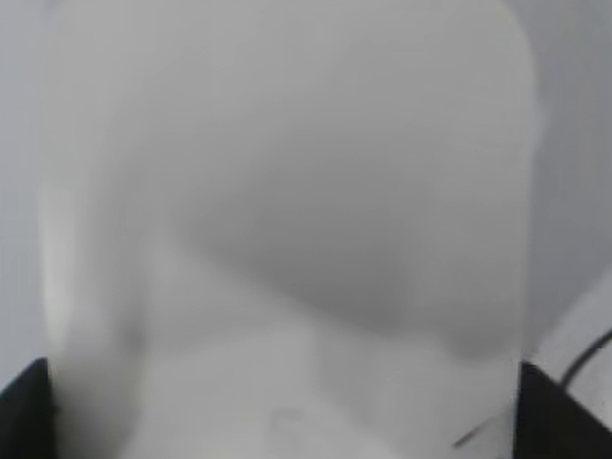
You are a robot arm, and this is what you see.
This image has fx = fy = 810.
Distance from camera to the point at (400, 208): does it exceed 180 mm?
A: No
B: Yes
A: No
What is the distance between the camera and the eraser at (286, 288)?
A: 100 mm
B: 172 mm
A: 100 mm
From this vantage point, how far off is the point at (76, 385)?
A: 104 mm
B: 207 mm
A: 104 mm
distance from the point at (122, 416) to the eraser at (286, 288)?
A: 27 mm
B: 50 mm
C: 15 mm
A: 27 mm
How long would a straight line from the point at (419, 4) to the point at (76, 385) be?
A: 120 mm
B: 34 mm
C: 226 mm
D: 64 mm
D: 64 mm
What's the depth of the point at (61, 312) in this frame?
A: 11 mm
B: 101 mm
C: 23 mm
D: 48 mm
B: 101 mm
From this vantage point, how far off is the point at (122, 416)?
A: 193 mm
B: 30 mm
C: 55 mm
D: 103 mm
D: 103 mm
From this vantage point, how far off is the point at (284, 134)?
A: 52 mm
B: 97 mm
B: 97 mm
